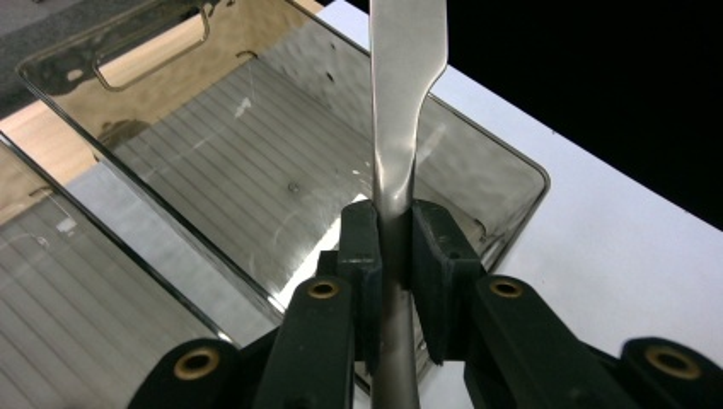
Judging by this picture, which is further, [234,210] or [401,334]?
[234,210]

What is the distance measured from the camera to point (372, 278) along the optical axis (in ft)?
0.245

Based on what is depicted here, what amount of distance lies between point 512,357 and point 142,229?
0.246 metres

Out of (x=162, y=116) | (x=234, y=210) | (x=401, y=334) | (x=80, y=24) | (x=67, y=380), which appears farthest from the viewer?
(x=80, y=24)

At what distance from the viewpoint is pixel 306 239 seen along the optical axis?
0.826 ft

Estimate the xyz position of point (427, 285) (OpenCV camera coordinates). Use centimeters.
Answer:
(1.5, 1.9, 8.5)

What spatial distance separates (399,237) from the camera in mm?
101

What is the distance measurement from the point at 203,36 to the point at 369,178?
0.167 m

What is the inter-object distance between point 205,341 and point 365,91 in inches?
9.12

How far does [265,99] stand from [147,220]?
0.426ft

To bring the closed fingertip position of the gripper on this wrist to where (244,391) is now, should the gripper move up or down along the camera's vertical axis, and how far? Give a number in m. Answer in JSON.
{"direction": "down", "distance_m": 0.023}

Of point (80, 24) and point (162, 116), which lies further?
point (80, 24)

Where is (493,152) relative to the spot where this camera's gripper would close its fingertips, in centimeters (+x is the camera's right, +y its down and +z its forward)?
(7.1, -4.0, 11.3)

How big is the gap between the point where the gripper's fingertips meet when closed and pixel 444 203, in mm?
177

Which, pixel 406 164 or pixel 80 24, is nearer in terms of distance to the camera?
pixel 406 164

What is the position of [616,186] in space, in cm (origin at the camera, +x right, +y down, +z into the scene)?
(21.9, -1.6, 31.5)

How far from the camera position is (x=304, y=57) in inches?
11.19

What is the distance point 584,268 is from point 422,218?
0.239m

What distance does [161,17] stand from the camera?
0.803 ft

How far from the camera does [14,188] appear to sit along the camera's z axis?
0.225 meters

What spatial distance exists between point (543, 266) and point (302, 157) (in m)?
0.195

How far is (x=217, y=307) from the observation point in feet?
0.728

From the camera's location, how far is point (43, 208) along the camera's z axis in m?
0.234

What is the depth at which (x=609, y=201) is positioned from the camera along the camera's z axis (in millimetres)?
306

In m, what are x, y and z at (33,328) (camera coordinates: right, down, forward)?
(-0.181, 0.068, 0.202)

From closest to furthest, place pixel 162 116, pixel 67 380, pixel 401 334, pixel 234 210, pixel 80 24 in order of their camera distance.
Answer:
pixel 401 334 < pixel 67 380 < pixel 234 210 < pixel 162 116 < pixel 80 24

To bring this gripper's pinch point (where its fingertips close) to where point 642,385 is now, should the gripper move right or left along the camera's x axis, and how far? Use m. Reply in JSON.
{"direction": "right", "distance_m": 0.032}
